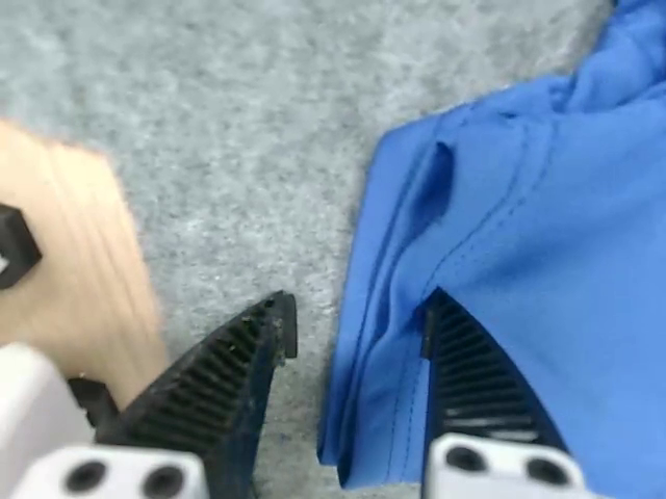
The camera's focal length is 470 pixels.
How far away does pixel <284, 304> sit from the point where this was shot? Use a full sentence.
Measured from the camera, pixel <284, 304> is 116 mm away.
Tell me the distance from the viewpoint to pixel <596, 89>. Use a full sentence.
From where the picture was taken, pixel <596, 89> is about 94 mm away.
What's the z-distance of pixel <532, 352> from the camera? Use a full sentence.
Measured from the camera, pixel <532, 352> is 123 mm away.
